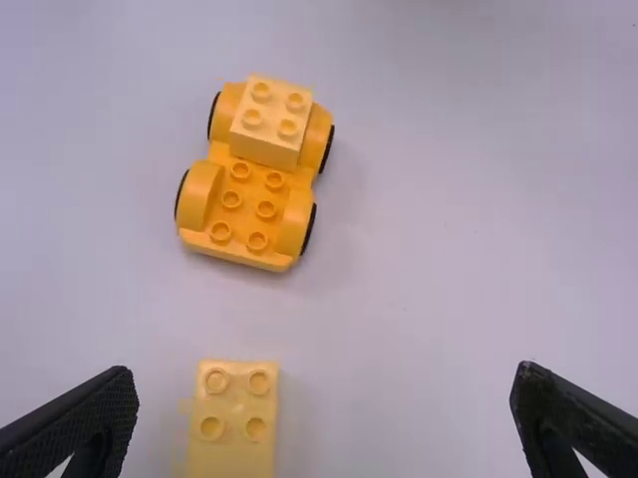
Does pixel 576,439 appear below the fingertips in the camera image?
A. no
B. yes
B.
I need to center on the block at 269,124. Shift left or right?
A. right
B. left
B.
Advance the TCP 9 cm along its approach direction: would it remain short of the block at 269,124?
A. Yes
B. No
A.
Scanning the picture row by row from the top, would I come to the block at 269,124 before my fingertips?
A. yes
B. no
A.
